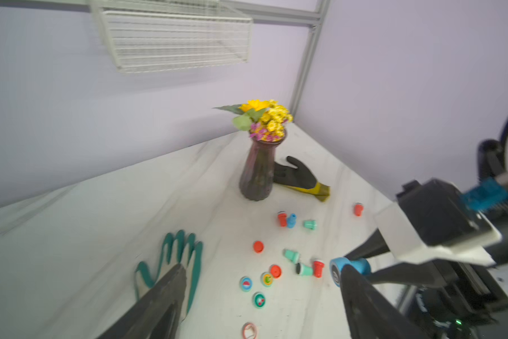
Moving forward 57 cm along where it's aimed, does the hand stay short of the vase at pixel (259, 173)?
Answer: Nope.
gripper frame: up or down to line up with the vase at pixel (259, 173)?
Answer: Down.
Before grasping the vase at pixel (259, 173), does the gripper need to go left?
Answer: Yep.
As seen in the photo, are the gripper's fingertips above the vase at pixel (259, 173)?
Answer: Nope.
